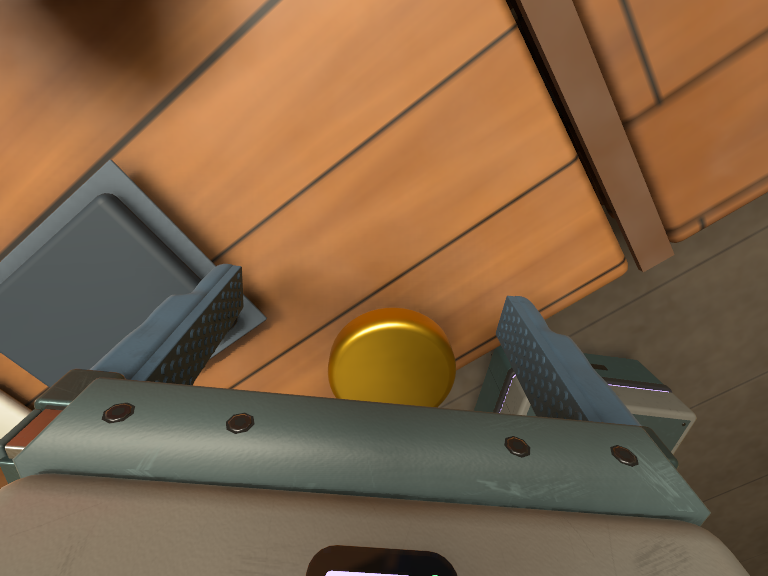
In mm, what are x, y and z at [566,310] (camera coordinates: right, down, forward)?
(517, 64, 1078)

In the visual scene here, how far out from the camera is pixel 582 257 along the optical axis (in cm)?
18.9

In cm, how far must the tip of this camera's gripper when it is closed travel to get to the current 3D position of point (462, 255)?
5.3

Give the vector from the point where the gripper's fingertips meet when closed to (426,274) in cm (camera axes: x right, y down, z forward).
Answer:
(2.5, -1.2, 2.7)

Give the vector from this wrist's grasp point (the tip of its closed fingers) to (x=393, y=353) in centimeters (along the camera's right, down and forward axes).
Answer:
(0.8, 2.1, -0.7)

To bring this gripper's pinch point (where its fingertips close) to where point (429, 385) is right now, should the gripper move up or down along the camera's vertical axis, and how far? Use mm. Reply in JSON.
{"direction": "down", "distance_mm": 37}

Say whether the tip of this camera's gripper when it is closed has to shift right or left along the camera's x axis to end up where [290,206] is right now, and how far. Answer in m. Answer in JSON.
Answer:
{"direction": "left", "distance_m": 0.039}

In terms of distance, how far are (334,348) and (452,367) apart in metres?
0.051

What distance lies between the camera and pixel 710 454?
1.341m

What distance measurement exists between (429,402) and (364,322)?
48 millimetres

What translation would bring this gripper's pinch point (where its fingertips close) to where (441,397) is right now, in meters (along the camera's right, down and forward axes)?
(0.029, 0.043, 0.004)

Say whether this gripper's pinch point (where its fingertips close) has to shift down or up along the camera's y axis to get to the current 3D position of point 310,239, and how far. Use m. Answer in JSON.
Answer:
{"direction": "up", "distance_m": 0.029}

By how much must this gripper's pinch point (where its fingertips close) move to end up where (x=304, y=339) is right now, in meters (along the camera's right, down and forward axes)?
(-0.039, 0.022, 0.041)

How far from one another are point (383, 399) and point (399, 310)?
41mm

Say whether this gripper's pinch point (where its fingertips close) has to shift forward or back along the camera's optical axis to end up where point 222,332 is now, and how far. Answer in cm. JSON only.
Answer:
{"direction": "back", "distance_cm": 2.4}

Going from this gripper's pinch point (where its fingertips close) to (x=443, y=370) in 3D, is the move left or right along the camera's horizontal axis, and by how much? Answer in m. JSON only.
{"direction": "right", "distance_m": 0.029}

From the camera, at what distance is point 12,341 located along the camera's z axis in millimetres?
175

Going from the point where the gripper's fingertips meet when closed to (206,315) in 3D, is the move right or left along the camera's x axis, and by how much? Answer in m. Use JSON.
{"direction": "left", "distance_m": 0.053}

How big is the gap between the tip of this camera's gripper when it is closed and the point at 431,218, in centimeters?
4.9

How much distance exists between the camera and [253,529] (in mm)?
51
